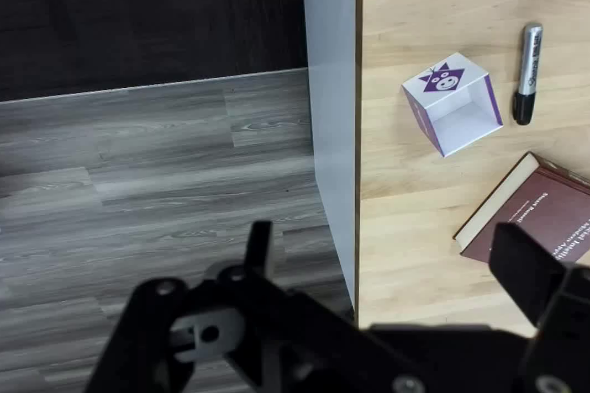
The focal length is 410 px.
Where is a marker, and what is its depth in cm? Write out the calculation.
Location: (530, 67)
Edge pixels: (520, 125), (533, 22)
Span in the image = sqrt((533 - 520)**2 + (125 - 22)**2) = 104 px
True span ~ 14.0 cm
Distance from the camera = focal length * true span / span in the image = 410 * 14.0 / 104 = 55.2 cm
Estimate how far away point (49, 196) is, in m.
1.577
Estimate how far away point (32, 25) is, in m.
1.211
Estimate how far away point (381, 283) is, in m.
0.775
